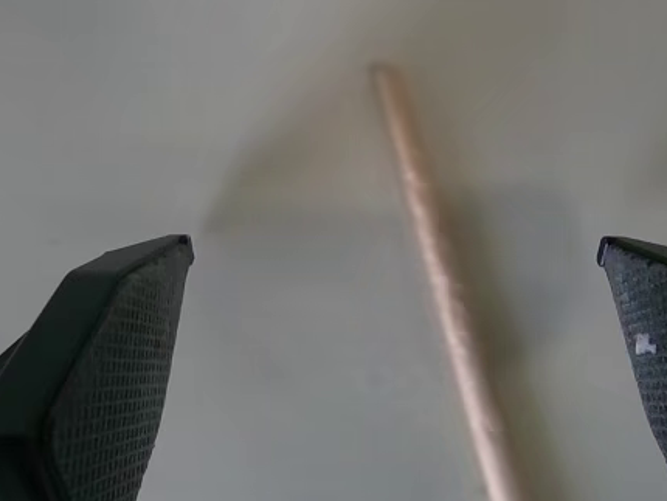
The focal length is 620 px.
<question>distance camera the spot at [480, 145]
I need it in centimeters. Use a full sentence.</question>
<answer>The z-distance from the camera to the spot at [480, 145] is 10.4 cm.</answer>
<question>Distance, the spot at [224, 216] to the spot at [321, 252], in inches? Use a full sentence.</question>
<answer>The actual distance between the spot at [224, 216] and the spot at [321, 252] is close to 0.7 in.</answer>
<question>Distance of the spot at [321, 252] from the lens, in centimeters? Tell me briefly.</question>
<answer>The spot at [321, 252] is at a depth of 10.4 cm.</answer>
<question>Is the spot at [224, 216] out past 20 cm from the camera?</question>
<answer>No.</answer>
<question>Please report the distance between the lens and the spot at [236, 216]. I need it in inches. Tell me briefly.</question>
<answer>The depth of the spot at [236, 216] is 4.1 in.</answer>
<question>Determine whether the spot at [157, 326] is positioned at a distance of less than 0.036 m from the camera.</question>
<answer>No.</answer>
